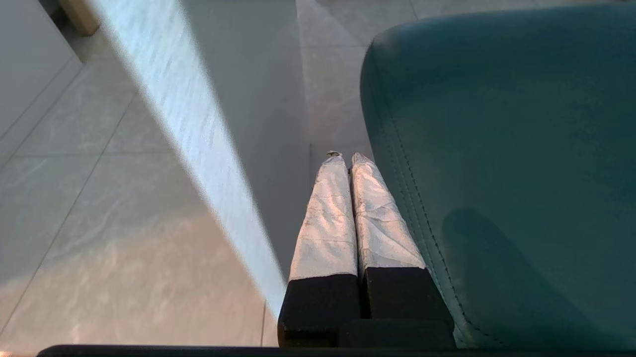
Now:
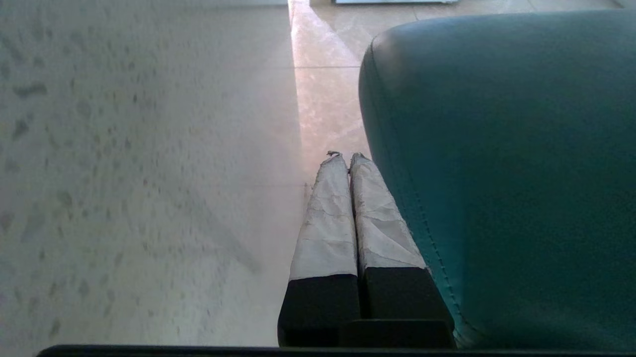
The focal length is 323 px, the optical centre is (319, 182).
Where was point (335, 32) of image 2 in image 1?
[334, 16]
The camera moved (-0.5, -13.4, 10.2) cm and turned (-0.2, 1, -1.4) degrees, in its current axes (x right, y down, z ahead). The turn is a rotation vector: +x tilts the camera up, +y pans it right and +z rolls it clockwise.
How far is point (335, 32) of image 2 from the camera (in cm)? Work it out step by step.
Same point in image 1: (334, 16)
Lens distortion: small
Corrected for the turn = (334, 16) rotated by (0.2, -1, 1.4) degrees = (332, 15)
Shift in y = 15 - 32 = -17 px
Pixels from centre = 15 - 182 = -167 px
Depth = (focal length × move down - pixels from centre × move ahead) / shift = (323 × (-13.4) - (-167) × 10.2) / (-17) = (-4328.2 - (-1703.4)) / (-17) = -2624.8 / (-17) = 154.4 cm
